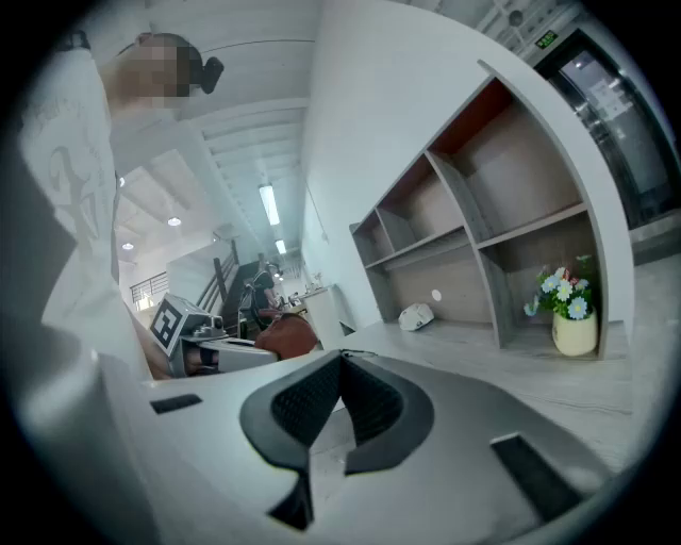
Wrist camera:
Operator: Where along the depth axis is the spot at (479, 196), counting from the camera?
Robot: 34.9cm
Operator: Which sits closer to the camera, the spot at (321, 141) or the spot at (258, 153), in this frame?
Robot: the spot at (321, 141)
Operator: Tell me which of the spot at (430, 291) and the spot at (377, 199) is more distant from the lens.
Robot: the spot at (377, 199)
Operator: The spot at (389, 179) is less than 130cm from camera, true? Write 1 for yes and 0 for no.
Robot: 1
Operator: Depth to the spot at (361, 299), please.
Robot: 150.1cm
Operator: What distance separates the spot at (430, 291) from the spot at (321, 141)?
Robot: 148.8cm
